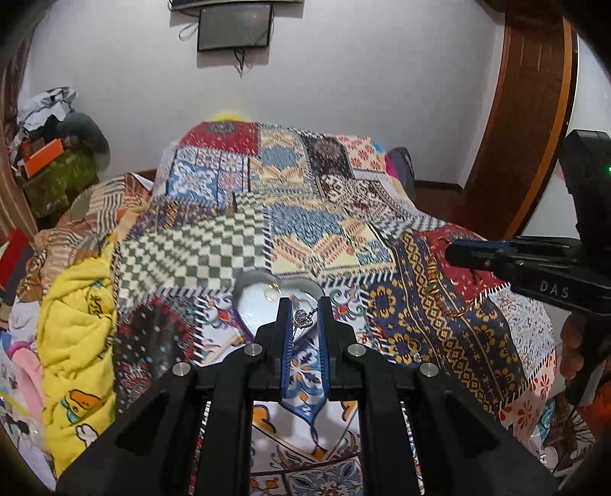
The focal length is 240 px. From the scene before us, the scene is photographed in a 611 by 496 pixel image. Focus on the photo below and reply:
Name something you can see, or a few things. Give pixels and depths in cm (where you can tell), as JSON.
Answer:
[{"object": "small silver charm", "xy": [303, 319]}, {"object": "yellow blanket", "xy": [76, 313]}, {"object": "bed", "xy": [325, 237], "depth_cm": 32.4}, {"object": "heart-shaped tin", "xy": [248, 290], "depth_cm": 24.8}, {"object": "gold ring", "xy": [273, 293]}]

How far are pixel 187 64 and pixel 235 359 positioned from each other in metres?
1.471

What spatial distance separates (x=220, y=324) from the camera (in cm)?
22.7

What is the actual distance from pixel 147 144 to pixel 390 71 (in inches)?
63.77

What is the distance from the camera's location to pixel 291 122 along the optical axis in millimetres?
1303

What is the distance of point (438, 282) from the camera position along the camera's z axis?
0.312m

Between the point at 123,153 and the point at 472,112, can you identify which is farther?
the point at 472,112

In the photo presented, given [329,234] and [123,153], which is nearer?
[329,234]

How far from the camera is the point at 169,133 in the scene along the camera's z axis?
1.136 m

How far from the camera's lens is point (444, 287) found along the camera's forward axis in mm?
303

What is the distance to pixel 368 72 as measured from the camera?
1131 millimetres

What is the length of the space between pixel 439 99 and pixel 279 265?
5.984ft

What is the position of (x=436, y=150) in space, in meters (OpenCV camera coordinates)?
(1.078, -0.795, 1.616)

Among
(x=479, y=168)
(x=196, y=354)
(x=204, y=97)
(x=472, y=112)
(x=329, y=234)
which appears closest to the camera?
(x=196, y=354)

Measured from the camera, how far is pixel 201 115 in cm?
112.6

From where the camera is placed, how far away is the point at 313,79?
1.125 metres

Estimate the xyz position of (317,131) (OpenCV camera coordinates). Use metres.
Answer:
(0.072, -0.734, 1.375)

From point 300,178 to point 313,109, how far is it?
928 millimetres
